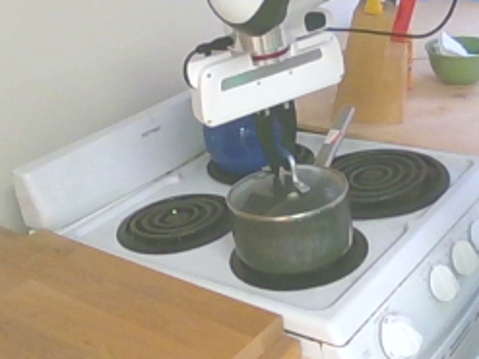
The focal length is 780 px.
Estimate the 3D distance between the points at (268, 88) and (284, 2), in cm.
20.9
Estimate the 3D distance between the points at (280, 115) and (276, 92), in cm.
3.5
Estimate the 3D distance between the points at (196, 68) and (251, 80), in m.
0.07
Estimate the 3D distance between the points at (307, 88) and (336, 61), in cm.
5.1
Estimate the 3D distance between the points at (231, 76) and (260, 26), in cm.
16.1
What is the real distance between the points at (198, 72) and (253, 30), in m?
0.15
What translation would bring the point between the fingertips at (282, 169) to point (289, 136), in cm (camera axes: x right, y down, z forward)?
1.0, -4.2, -2.4
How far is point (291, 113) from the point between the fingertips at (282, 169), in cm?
8.0
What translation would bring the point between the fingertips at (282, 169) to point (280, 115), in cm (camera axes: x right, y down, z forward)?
-0.2, -6.8, -4.1
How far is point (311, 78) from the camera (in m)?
0.97
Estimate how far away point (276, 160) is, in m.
0.99
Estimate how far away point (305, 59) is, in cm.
96.4
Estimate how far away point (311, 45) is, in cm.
95.5
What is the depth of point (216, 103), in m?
0.92
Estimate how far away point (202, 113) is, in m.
0.92
